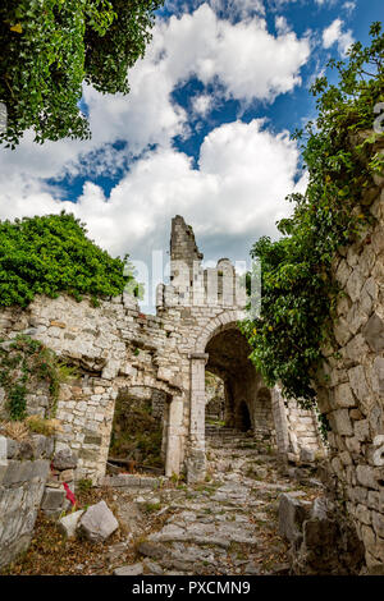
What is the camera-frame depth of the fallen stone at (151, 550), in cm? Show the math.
Edge pixels: (136, 546), (167, 553)
True span across the view ≈ 39.5 cm
Span in pixels = √((167 − 136)² + (553 − 546)²) = 32 px
Focal length ≈ 280 px
Depth = focal length × true span / span in pixels = 280 × 39.5 / 32 = 345.6 cm
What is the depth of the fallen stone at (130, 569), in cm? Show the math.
Edge pixels: (113, 573), (143, 568)
True span across the view ≈ 34.2 cm
Span in pixels = √((143 − 113)² + (573 − 568)²) = 30 px
Depth = focal length × true span / span in pixels = 280 × 34.2 / 30 = 319.2 cm
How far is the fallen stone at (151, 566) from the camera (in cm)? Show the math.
Edge pixels: (143, 569), (163, 569)
True span across the view ≈ 23.0 cm
Span in pixels = 163 − 143 = 20 px
Depth = focal length × true span / span in pixels = 280 × 23.0 / 20 = 322.0 cm
